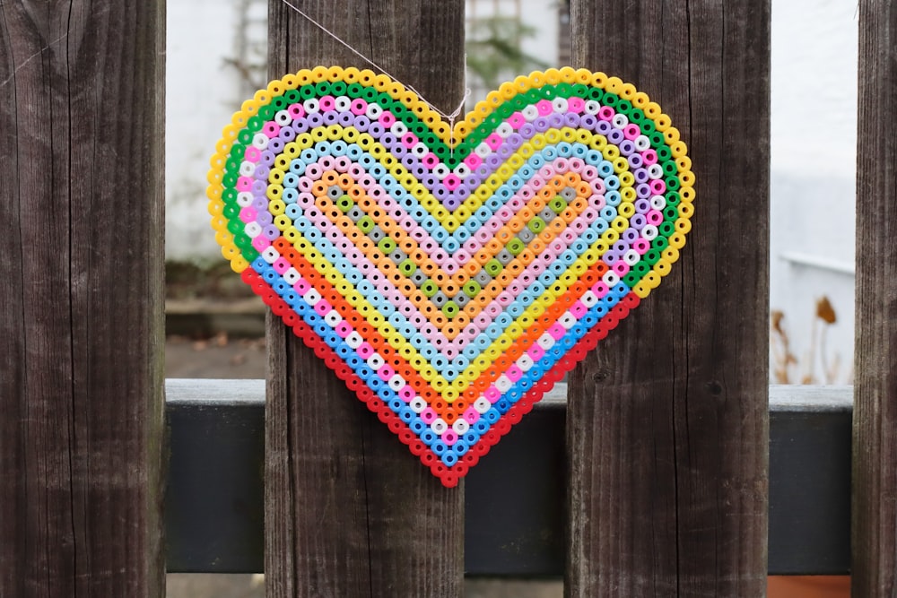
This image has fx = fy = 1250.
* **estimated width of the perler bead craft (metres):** 0.158
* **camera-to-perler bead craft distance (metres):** 0.426
